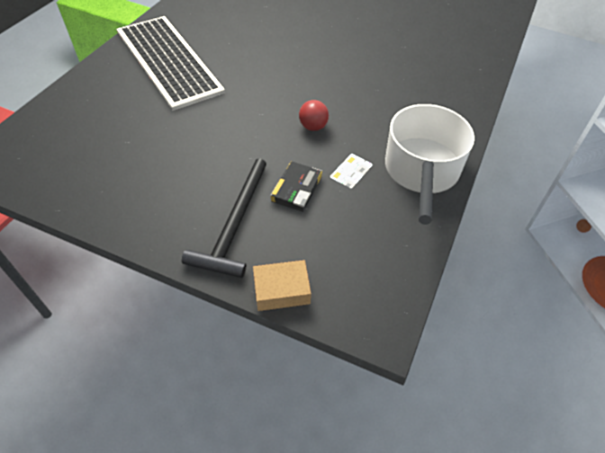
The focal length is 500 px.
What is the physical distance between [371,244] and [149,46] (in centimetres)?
78.7

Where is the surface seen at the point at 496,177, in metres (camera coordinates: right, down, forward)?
(0.855, -0.216, 2.165)

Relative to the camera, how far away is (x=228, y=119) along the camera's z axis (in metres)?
1.155

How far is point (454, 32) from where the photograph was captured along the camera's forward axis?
1.396m

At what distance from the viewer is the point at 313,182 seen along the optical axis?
101.4 cm

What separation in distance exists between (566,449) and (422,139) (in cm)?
108.6

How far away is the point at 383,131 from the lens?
114.0 cm

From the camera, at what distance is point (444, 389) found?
1593 millimetres

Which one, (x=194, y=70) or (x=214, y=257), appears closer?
(x=214, y=257)

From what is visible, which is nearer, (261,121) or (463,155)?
(463,155)

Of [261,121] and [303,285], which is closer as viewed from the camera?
[303,285]

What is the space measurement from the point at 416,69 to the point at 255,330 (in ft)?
3.229

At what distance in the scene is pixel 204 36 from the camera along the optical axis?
1.355 meters

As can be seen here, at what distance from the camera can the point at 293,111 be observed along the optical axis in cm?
117.6

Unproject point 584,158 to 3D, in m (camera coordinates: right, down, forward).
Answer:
(0.975, -0.235, 1.678)

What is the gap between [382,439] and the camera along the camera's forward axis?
1.502 meters

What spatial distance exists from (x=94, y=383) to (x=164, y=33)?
1066mm
